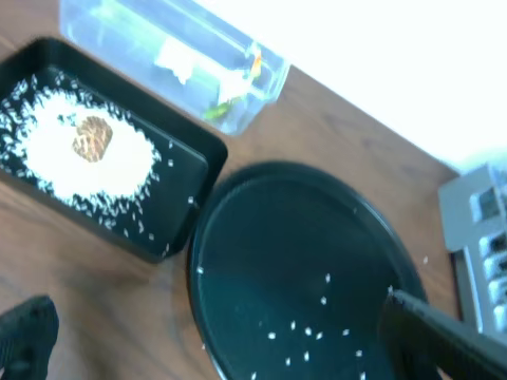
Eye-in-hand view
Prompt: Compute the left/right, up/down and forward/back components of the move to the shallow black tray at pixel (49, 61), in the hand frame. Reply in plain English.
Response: Should be 21.5 centimeters to the left, 2.9 centimeters up and 38.8 centimeters forward.

